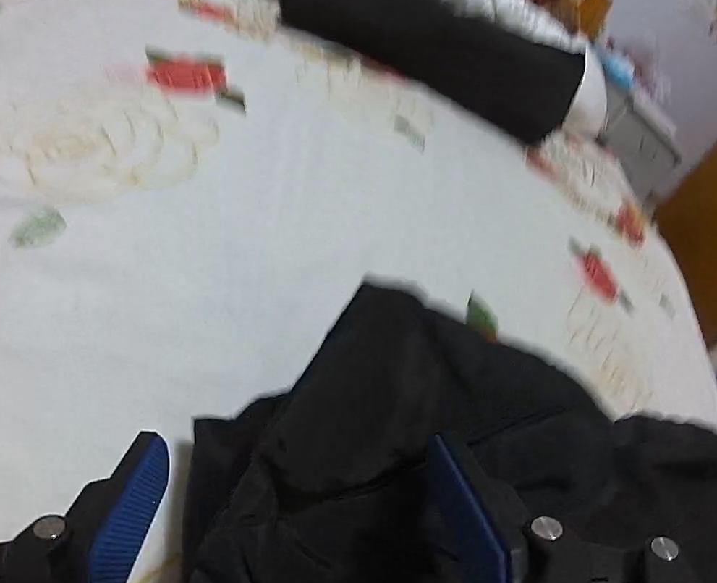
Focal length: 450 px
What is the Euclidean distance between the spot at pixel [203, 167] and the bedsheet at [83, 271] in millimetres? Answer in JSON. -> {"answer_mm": 136}
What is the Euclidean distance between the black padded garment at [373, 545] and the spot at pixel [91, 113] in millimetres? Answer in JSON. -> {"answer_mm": 378}
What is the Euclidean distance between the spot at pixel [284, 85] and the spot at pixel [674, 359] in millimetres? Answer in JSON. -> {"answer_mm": 696}
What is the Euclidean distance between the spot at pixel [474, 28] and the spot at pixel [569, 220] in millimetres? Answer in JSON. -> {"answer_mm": 345}
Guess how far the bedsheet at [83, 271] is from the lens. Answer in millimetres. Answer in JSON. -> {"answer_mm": 228}
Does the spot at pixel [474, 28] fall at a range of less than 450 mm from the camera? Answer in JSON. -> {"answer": false}
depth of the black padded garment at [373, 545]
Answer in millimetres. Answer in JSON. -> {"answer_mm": 140}
